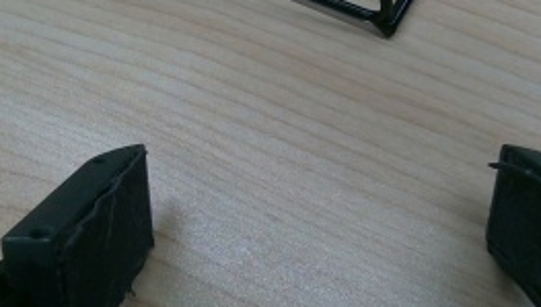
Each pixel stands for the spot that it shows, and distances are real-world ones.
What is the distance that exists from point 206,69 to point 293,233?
0.174 ft

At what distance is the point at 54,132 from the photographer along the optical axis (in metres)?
0.118

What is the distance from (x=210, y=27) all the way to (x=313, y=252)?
0.073 m

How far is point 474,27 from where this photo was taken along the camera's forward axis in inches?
5.12

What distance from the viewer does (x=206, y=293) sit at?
98 mm

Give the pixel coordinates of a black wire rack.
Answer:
(381, 13)

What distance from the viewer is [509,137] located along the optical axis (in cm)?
11.3

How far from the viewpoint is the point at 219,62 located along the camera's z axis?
0.127m

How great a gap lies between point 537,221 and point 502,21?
81 mm

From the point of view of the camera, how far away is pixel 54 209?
0.218 feet

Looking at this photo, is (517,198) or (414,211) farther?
(414,211)

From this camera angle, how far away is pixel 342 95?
0.121 m

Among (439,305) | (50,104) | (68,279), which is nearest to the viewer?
(68,279)

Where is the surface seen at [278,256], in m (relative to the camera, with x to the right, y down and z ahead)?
(0.002, 0.023, 0.102)

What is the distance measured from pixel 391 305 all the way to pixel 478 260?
23 mm

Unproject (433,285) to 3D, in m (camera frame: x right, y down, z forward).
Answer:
(0.036, 0.029, 0.098)

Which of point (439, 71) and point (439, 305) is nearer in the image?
point (439, 305)

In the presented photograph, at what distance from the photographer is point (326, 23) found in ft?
0.435
